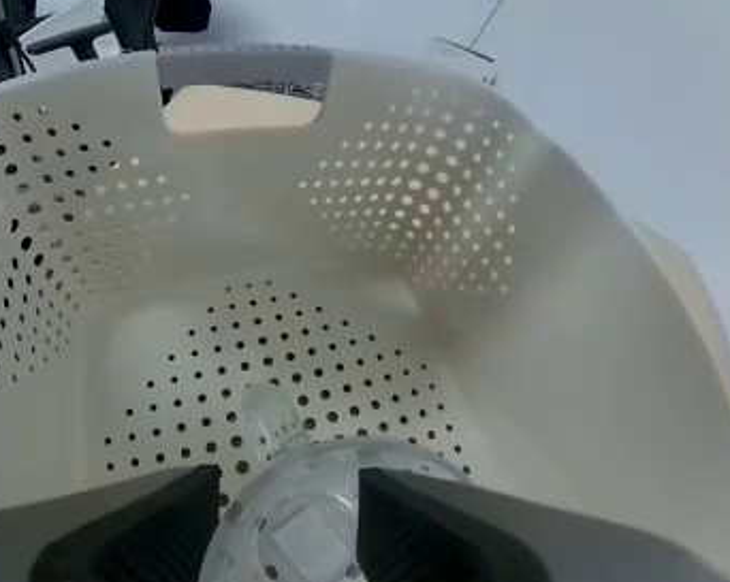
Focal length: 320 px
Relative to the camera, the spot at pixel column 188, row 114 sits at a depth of 30.7 centimetres.
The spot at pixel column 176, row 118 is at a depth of 29.9 centimetres.
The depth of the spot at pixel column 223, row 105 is 32.9 centimetres.
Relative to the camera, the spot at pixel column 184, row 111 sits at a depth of 30.8 centimetres.
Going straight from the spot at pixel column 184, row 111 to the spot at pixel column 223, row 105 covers 4.6 centimetres.
